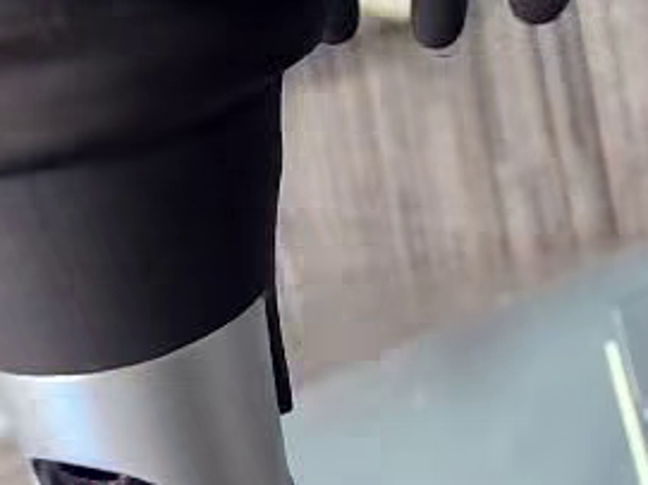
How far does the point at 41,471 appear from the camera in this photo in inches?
2.77

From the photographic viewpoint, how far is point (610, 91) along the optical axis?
53.0cm

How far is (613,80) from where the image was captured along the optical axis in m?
0.527

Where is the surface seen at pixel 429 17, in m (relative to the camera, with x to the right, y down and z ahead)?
(0.028, -0.061, 0.192)

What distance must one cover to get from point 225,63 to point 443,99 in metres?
0.601

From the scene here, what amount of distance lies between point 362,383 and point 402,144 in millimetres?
396

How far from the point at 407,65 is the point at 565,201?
19.6cm

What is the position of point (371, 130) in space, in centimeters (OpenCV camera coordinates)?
(4.7, -11.0, 69.8)

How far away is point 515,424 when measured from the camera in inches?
15.33

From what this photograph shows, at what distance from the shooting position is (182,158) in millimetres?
59

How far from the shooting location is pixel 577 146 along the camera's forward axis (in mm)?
555

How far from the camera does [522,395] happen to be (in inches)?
15.64

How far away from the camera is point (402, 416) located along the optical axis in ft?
1.083

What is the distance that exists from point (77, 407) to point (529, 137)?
0.560m

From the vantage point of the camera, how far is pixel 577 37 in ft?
1.775

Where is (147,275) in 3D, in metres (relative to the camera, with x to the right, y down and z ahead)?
(-0.015, 0.003, 0.061)

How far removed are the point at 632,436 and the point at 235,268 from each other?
1.563 ft
